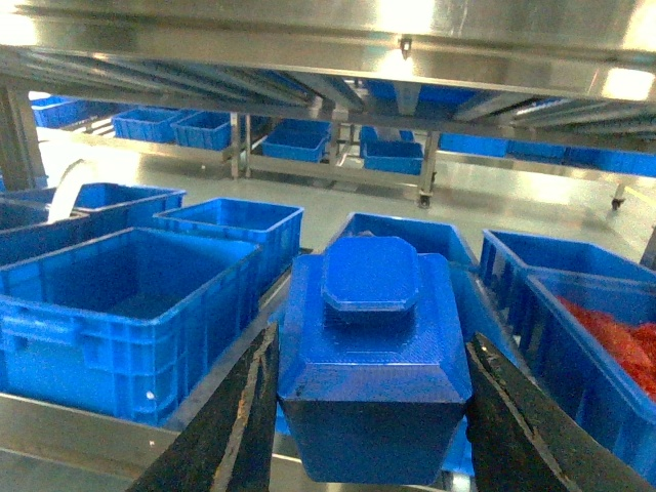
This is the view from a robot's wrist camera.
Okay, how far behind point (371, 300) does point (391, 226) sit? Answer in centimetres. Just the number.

130.5

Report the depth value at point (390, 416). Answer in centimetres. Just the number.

8.6

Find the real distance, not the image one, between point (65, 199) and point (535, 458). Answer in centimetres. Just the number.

112.9

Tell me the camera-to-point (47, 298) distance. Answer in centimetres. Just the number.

70.1

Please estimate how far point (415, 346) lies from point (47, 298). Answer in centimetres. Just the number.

80.3

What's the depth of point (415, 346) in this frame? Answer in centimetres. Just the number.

8.3

